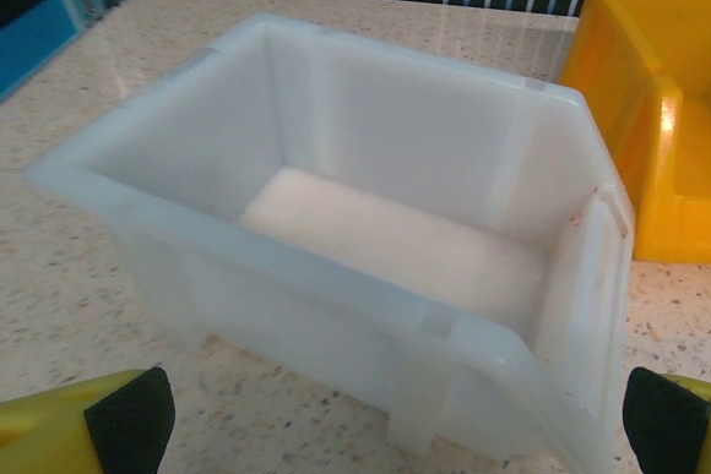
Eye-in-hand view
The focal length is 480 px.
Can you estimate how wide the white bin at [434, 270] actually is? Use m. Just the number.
0.131

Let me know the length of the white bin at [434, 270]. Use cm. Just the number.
19.1

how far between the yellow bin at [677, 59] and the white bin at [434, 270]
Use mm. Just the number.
226

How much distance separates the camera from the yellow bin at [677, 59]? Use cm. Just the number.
30.4

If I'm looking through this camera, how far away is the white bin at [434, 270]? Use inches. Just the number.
8.5

